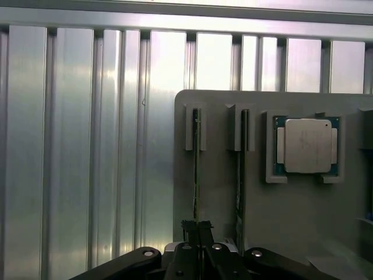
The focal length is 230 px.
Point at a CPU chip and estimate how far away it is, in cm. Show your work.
Position in the image: (306, 146)
Edge pixels: (275, 145), (337, 146)
Apparent size = √((337 - 275)² + (146 - 145)²) = 62 px
Physical size ≈ 5.0 cm
Distance from the camera = focal length · physical size / apparent size = 230 · 5.0 / 62 = 18.5 cm
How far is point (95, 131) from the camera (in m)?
0.197
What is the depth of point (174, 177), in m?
0.192
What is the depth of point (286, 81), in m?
0.200
